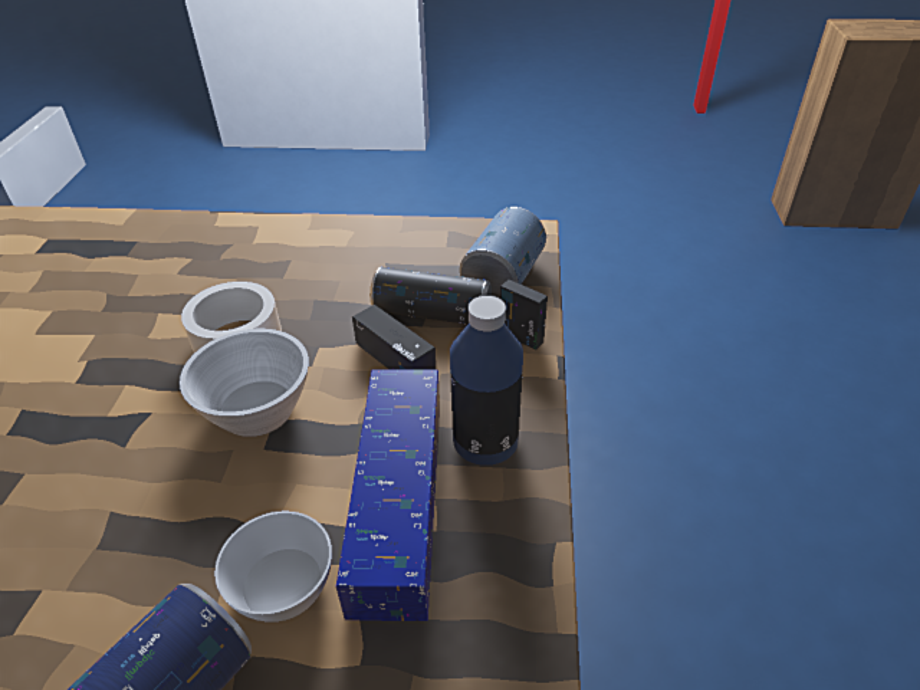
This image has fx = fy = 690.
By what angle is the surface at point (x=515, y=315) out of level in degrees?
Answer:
90°
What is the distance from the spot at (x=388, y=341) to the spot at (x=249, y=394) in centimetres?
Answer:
15.4 centimetres
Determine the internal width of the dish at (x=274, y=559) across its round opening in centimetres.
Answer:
8.5 centimetres
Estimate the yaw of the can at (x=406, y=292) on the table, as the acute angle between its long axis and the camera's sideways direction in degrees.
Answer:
14°
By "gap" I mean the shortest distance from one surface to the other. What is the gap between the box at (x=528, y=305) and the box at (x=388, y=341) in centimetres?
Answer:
9.7 centimetres
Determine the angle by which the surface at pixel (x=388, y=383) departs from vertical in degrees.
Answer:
90°
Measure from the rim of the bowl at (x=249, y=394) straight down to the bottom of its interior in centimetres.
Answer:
5.1 centimetres
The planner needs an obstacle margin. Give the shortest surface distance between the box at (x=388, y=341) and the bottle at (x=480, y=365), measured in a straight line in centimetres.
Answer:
6.7 centimetres
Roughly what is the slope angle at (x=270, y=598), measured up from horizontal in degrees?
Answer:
0°
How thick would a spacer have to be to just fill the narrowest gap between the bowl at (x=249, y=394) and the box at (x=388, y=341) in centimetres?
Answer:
7.5 centimetres
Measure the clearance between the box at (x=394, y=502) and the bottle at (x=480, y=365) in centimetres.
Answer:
1.4 centimetres
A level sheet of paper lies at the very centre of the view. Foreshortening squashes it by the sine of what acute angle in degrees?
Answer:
42°
